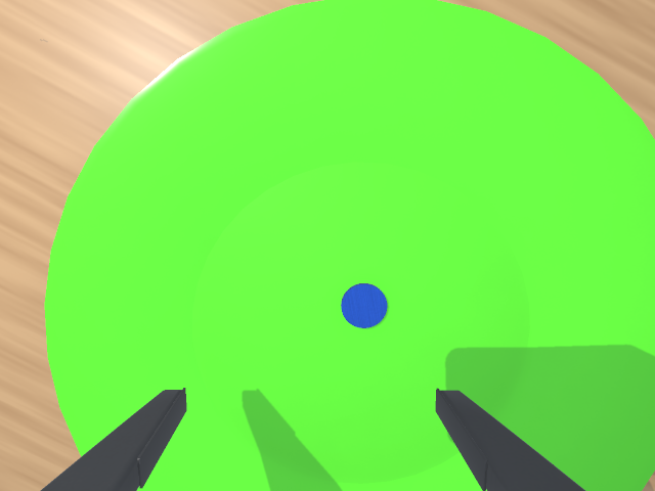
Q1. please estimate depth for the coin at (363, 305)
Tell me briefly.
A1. Depth: 5.6 inches.

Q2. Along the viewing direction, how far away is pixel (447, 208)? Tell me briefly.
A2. Roughly 5.6 inches.

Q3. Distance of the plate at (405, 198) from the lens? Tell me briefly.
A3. Roughly 5.5 inches.

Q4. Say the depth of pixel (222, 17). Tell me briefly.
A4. Somewhere near 5.2 inches.

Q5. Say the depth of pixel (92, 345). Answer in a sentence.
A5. The depth is 5.1 inches.

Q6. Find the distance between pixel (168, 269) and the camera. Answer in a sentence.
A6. It's roughly 5.3 inches from the lens.

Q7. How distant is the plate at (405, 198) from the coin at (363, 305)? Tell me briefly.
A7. About 1.8 inches apart.

